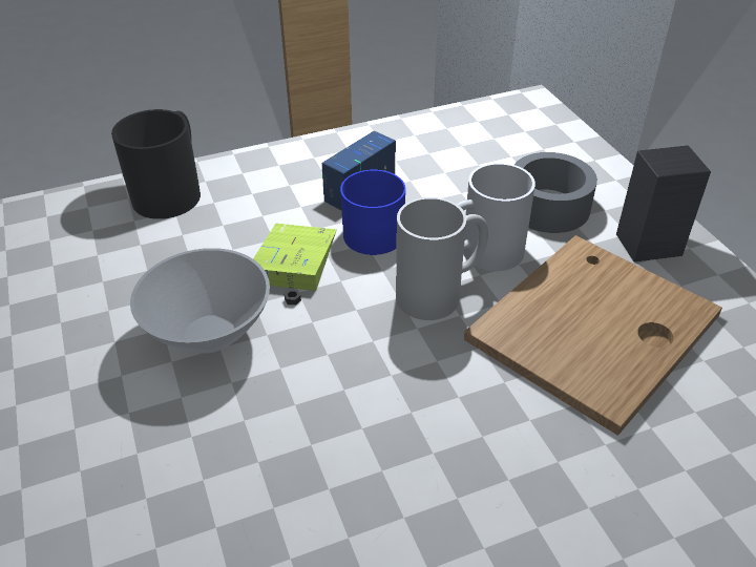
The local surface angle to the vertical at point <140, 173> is 1°.
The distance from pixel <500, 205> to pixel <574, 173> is 19.0 cm.
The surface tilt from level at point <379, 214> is 90°.
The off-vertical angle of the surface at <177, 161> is 0°.
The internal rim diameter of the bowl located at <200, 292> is 12.9 cm.
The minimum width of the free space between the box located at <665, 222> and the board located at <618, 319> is 1.7 cm.
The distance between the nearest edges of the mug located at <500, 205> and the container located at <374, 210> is 5.7 cm.
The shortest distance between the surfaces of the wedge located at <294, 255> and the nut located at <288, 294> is 1.0 cm.
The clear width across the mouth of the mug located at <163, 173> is 8.1 cm.
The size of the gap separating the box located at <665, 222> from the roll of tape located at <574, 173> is 3.9 cm.
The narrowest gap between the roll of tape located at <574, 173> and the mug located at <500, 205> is 2.7 cm.
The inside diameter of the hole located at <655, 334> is 3.5 cm.
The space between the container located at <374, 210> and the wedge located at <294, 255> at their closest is 0.9 cm.
